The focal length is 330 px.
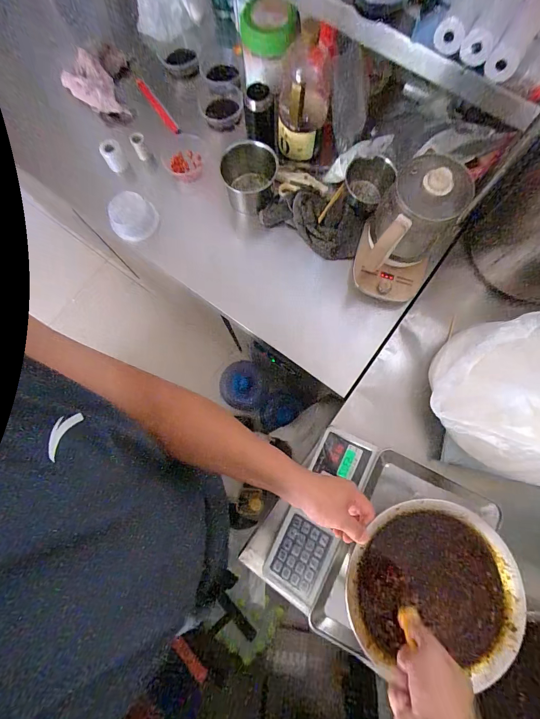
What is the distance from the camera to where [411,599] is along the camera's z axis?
46.8 cm

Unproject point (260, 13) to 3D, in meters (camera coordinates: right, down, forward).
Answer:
(-0.024, -0.862, 0.812)

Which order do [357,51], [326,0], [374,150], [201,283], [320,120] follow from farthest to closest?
[201,283], [320,120], [374,150], [357,51], [326,0]

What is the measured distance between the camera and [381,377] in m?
0.755

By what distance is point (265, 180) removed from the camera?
2.711 ft

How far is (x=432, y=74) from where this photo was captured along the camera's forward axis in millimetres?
615

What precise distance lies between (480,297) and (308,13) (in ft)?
2.421

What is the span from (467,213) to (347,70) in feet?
1.377

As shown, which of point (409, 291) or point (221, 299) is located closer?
point (409, 291)

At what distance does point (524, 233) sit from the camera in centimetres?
68.1

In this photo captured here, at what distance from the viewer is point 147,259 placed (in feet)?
3.423

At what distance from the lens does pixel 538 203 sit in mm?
639

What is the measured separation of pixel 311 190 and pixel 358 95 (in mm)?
254

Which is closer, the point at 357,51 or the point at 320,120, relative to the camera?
the point at 357,51

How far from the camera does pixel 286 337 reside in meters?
1.034

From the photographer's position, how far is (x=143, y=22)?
1.035 metres

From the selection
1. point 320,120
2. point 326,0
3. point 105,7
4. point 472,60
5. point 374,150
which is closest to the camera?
point 472,60

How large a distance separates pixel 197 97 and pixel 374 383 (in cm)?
92.6

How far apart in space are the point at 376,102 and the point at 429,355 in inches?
25.53

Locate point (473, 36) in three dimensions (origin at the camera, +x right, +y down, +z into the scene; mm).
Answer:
(320, -509, 513)

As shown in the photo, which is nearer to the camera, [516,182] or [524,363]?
[524,363]

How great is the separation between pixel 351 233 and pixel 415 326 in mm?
271

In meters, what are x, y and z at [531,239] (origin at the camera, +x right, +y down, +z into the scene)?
(0.537, -0.246, 0.669)
